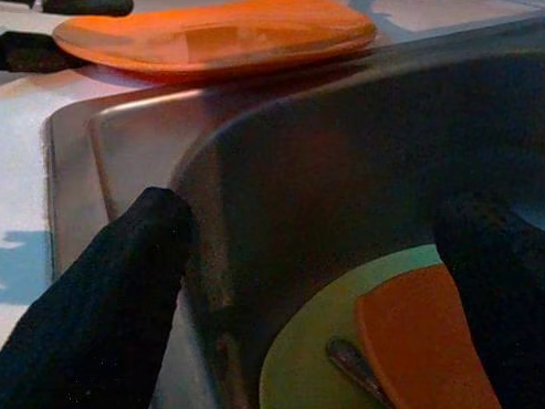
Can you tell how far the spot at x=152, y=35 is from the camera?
About 34.3 centimeters from the camera.
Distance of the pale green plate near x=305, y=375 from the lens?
Approximately 28.7 centimeters.
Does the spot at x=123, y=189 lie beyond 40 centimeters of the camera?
No.
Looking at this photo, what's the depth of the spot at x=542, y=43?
Approximately 30.3 centimeters.
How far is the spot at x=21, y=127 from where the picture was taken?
25.6 centimeters from the camera.
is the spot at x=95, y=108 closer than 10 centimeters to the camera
No.
